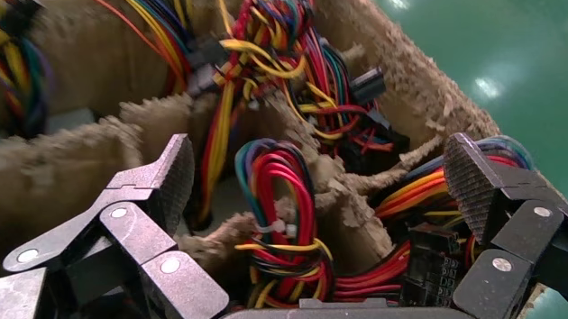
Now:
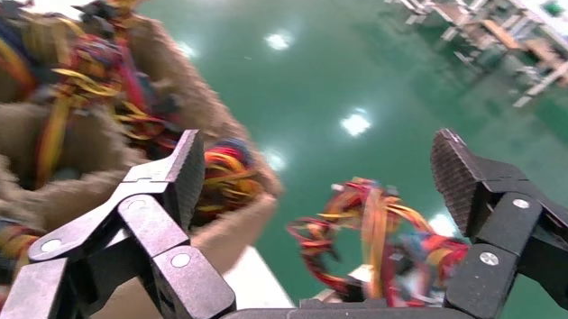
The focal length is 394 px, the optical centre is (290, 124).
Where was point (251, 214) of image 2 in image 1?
hidden
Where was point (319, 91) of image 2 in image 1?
[461, 51]
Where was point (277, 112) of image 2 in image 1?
hidden
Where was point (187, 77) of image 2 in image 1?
[391, 39]
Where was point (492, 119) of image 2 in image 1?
out of view
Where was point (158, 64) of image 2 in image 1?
[343, 26]
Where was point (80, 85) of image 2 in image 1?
[255, 62]
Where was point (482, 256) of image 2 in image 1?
on the gripper
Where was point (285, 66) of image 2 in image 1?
[419, 25]
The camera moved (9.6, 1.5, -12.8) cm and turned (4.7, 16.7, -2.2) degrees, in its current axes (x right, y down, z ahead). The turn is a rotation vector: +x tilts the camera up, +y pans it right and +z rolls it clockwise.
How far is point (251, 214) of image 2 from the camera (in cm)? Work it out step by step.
Same point in image 1: hidden, so can't triangulate
Depth ≈ 34.5 cm
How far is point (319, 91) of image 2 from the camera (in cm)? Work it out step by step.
Same point in image 1: (461, 51)
Lens distortion: small
Without the rotation = (461, 51) rotated by (-4.7, -16.7, 2.2) degrees = (337, 92)
Disparity in x = 337 − 319 = 18 px
Pixels from centre = 337 − 290 = 47 px
Depth = (focal length × move right − pixels from centre × move ahead) ÷ disparity = (394 × 9.6 − 47 × (-12.8)) ÷ 18 = (3782.4 − (-601.6)) ÷ 18 = 4384 ÷ 18 = 243.6 cm
